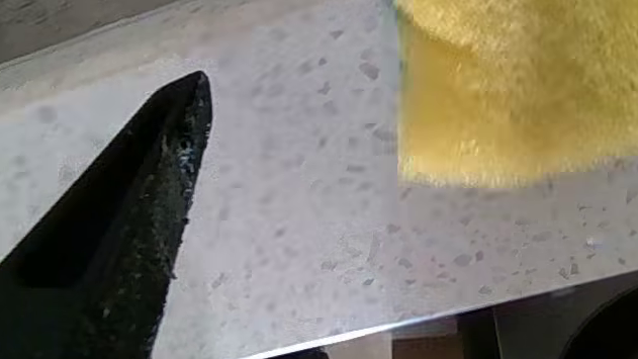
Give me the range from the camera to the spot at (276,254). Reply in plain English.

Maybe 17.2 cm.

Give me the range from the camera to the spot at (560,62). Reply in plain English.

Maybe 10.6 cm.

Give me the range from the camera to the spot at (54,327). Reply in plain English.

Maybe 7.3 cm.

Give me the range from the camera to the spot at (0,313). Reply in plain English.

Maybe 7.5 cm.

